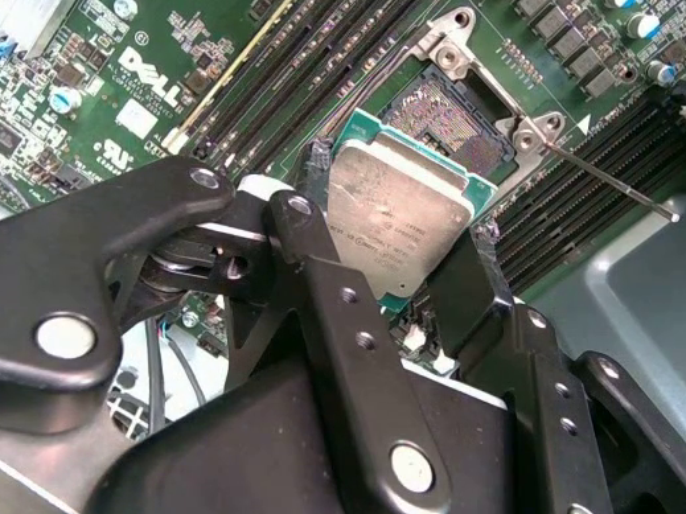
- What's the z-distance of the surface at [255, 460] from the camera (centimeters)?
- 6.3 centimeters
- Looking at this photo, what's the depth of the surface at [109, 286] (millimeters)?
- 81 millimeters
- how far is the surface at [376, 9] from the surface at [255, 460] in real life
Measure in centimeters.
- 16.9 centimeters
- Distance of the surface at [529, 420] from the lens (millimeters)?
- 88 millimeters
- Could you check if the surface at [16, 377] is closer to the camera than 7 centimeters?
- yes
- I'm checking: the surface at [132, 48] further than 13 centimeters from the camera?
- yes
